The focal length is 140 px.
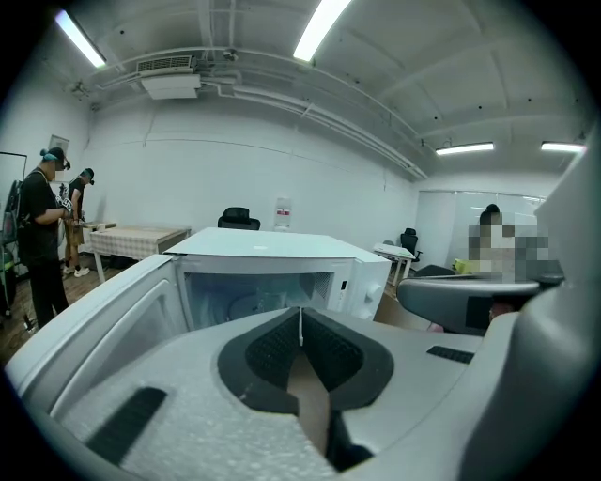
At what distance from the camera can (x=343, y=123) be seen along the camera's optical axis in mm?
1906

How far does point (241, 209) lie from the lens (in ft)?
4.800

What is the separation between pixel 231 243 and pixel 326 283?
22.1cm

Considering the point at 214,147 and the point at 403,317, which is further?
the point at 214,147

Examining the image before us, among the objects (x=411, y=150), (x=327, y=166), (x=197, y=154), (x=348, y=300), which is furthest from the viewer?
(x=411, y=150)

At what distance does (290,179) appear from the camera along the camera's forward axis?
2304mm

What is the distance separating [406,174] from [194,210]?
197.58 inches

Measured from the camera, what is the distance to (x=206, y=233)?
0.325m

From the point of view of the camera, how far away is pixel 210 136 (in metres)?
1.751

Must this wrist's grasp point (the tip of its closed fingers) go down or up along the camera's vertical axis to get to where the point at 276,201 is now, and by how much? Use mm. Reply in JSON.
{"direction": "up", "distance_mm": 686}

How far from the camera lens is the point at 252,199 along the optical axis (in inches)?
85.25

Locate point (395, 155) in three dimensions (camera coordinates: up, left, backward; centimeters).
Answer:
(182.6, -205.9, -248.2)

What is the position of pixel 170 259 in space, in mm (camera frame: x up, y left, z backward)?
(-28, 180, -155)

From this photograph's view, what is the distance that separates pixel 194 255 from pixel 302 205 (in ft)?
7.758

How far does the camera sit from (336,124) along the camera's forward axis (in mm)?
1939

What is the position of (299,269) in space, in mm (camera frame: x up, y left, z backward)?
(-54, 3, -253)

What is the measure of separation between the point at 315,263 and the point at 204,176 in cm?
243.5

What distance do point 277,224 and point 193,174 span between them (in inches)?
62.18

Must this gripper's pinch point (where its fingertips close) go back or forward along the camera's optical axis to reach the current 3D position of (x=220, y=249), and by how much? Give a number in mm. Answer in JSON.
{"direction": "forward", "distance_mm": 113}

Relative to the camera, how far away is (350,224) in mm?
2870

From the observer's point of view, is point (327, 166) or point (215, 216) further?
point (327, 166)

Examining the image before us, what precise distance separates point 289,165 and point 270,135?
616 mm

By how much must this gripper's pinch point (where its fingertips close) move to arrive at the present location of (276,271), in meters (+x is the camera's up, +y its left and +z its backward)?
(-0.002, 0.049, -0.128)

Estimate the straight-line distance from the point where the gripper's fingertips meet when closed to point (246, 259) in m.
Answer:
0.141

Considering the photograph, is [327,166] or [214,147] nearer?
[214,147]

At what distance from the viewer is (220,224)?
1476 mm

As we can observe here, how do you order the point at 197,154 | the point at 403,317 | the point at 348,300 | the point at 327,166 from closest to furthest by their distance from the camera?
the point at 348,300 < the point at 403,317 < the point at 197,154 < the point at 327,166
